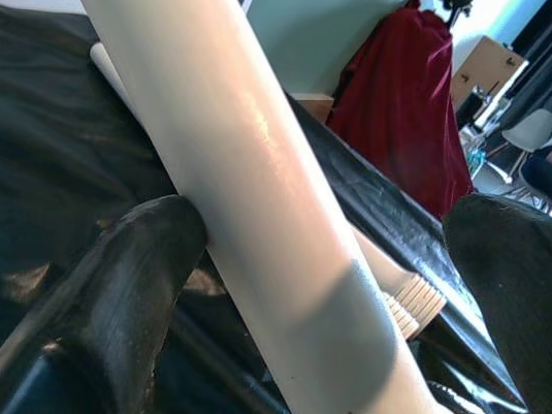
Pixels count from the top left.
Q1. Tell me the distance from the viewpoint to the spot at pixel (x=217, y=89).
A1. 0.091 metres

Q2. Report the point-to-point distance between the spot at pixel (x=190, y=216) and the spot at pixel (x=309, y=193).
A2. 0.027 metres

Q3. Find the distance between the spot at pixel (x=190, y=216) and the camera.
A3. 0.092 metres

